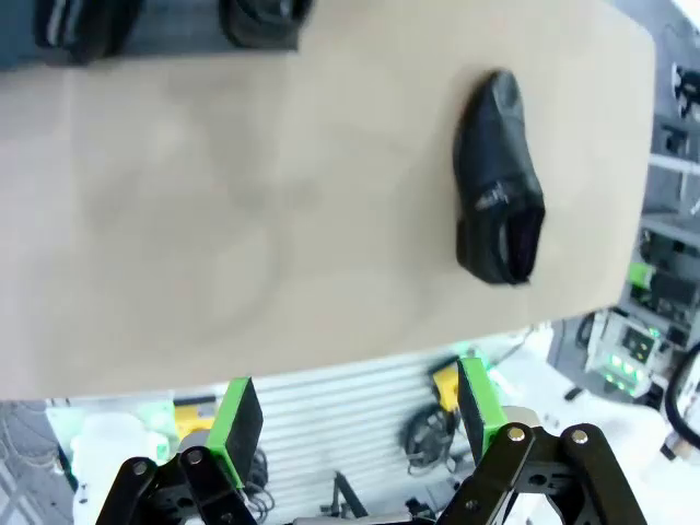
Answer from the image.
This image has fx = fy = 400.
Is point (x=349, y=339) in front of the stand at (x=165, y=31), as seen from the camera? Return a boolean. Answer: False
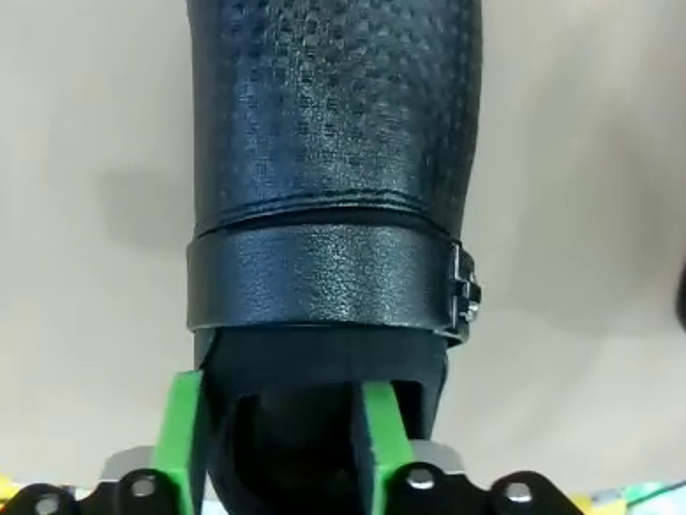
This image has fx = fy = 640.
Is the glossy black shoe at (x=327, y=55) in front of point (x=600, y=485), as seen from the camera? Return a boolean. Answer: True
